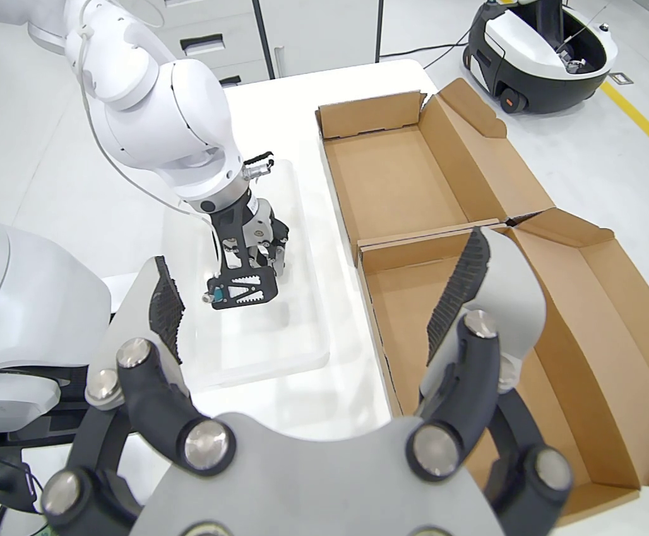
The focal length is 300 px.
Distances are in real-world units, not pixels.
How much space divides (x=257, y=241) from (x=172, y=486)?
1.121 ft

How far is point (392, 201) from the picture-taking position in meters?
0.521

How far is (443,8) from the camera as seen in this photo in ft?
6.954

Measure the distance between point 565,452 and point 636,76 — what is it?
2.543 metres

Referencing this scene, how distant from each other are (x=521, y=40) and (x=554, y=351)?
1.688 m

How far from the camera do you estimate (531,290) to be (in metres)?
0.081

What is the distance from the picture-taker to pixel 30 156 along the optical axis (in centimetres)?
162.9

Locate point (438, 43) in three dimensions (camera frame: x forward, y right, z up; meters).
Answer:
(1.914, 0.770, 1.536)

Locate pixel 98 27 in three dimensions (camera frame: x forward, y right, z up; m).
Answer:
(0.224, -0.190, 0.198)

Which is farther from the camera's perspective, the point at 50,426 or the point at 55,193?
the point at 55,193

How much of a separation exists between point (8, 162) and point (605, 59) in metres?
3.244

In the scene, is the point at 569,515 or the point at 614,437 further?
the point at 614,437

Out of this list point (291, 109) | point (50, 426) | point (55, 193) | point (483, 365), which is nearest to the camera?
point (483, 365)

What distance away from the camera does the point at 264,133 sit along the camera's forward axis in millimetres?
626

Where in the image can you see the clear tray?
(314, 357)

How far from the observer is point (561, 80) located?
1306 millimetres

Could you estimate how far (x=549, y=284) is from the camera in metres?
0.377

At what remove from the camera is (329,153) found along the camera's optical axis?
1.921 feet
